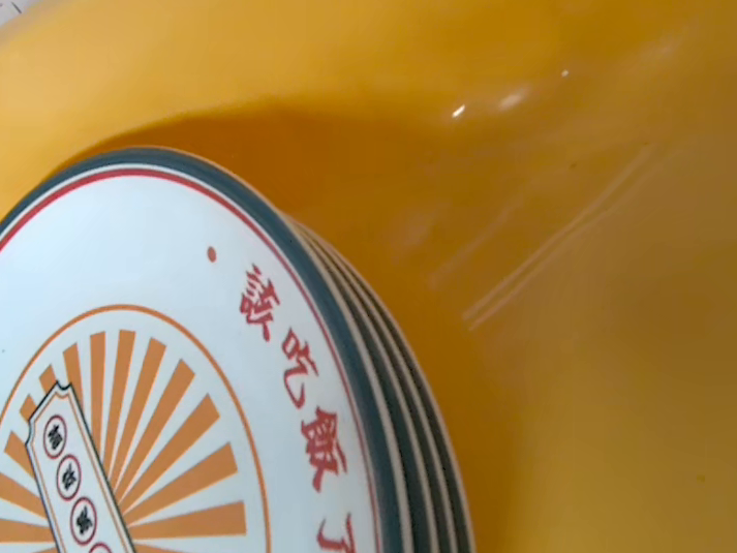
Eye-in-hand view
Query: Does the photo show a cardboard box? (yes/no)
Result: no
Query: what depth is the surface at [632, 526] at
Result: 13.6 cm
Query: How far away from the viewer does the top plate at [133, 536] sit?
Result: 16.2 cm
